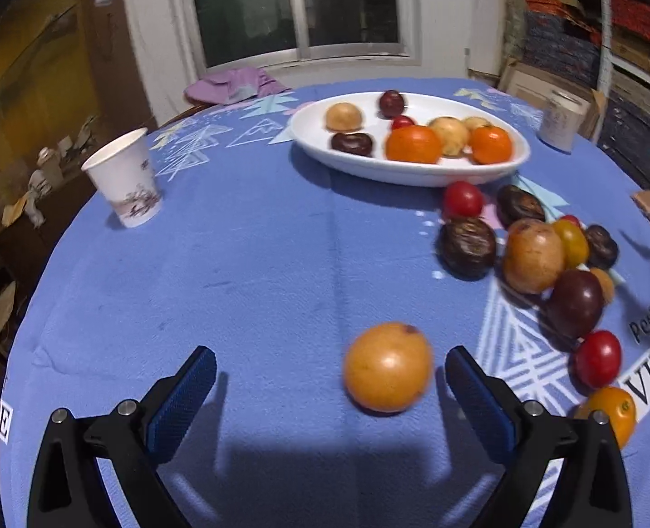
Say whether the point at (333, 231) sits closer to the lens than the point at (398, 304) does. (yes/no)
=> No
i need the depth for the point at (134, 122)
Use cm. Reply in plain English.
=> It's 91.3 cm away.
What's the z-distance of the point at (193, 127) from the camera? Use cm. Reply in plain English.
=> About 43.2 cm from the camera.
How far would I have to move to get from the point at (194, 169) to the point at (134, 122) in a straight line? Use cm. Reply in plain English.
=> Roughly 105.7 cm in a straight line.
does the point at (170, 343) sit further than 7 cm away from the lens
(yes/no)
=> Yes
Tell me how far it is between the point at (398, 304) and the point at (546, 297). Use cm. Reply in plain English.
=> approx 10.2 cm
What is the depth value of the point at (194, 169)? Use cm. Reply in plain English.
=> That's 30.4 cm.
